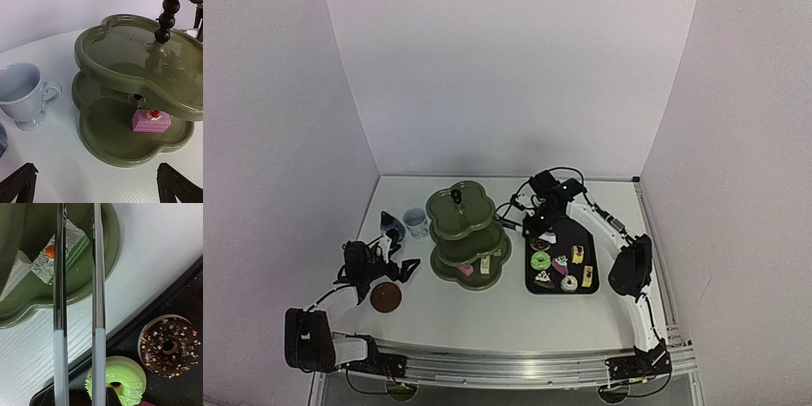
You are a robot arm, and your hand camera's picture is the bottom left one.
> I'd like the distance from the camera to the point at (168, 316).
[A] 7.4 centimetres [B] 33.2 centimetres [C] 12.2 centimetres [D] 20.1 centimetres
D
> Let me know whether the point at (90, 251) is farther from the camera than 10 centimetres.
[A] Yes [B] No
A
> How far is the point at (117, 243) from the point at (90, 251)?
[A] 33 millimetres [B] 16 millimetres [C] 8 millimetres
A
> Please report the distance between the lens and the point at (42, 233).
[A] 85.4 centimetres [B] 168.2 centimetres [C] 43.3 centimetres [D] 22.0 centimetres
D
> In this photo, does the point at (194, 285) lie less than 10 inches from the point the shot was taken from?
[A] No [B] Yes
B
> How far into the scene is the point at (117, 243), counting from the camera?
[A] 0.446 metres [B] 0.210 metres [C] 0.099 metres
B
